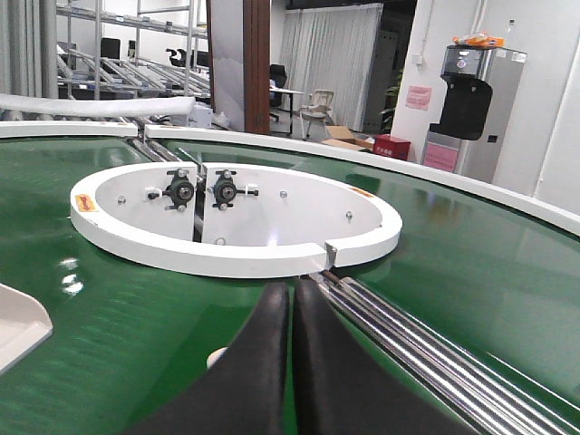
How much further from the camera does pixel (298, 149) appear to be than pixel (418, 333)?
about 1.1m
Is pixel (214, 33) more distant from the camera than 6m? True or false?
false
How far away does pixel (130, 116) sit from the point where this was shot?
about 1.9m
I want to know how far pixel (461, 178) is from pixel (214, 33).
about 1.5m
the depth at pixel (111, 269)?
about 0.6m
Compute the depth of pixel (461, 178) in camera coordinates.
about 1.4m
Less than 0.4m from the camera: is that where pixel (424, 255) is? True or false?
false
